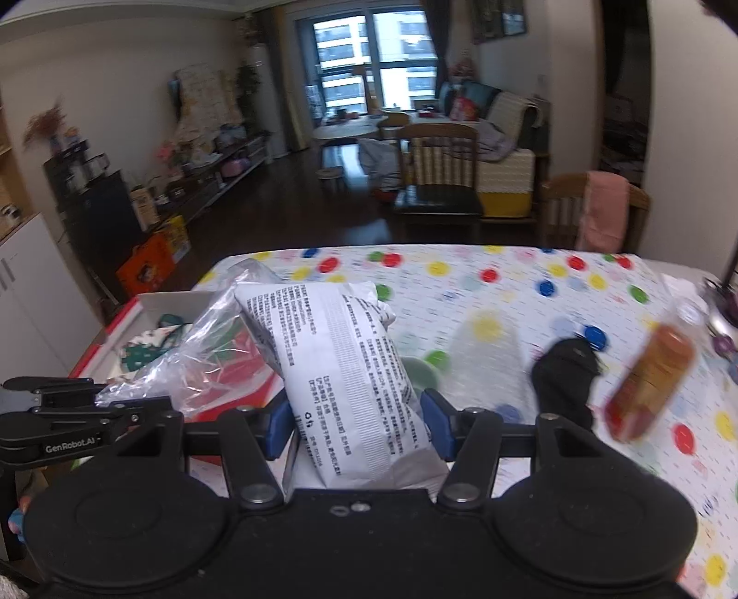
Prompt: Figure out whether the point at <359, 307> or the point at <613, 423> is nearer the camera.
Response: point at <359, 307>

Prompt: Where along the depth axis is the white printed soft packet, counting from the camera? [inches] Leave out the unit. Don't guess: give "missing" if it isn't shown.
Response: 5.3

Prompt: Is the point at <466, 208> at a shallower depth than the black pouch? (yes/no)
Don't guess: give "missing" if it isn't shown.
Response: No

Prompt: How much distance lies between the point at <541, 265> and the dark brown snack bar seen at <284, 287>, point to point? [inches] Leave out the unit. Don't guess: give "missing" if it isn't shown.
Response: missing

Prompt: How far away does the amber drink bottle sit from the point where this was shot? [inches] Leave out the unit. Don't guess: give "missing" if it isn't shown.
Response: 9.4

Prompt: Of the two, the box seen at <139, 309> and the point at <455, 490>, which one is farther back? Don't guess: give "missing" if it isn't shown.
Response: box seen at <139, 309>

